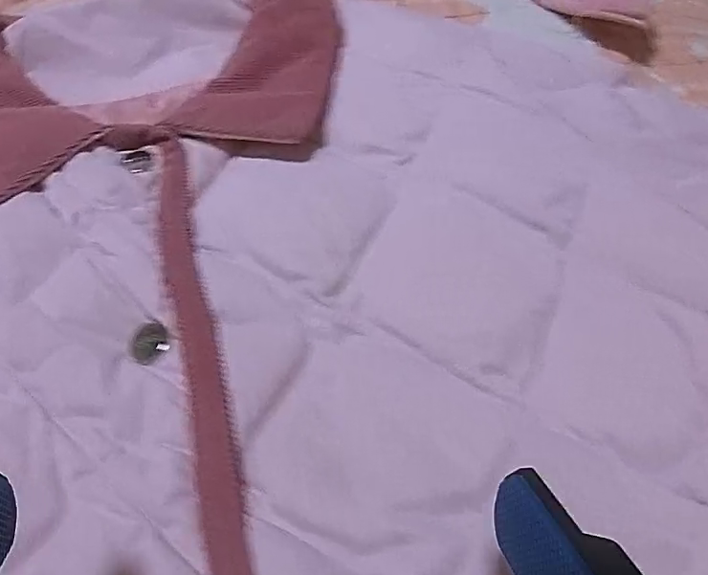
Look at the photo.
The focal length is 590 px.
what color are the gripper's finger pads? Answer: The finger pads are blue.
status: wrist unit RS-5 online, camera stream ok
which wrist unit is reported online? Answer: The wrist unit online is RS-5.
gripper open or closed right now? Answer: It's open.
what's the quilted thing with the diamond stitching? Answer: It's a quilted jacket.
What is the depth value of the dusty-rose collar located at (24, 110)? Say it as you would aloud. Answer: twenty-three centimetres
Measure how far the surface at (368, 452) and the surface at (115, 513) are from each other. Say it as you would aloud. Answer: eight centimetres
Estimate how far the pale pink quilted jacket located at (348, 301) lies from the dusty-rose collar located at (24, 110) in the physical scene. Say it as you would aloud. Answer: eighteen centimetres
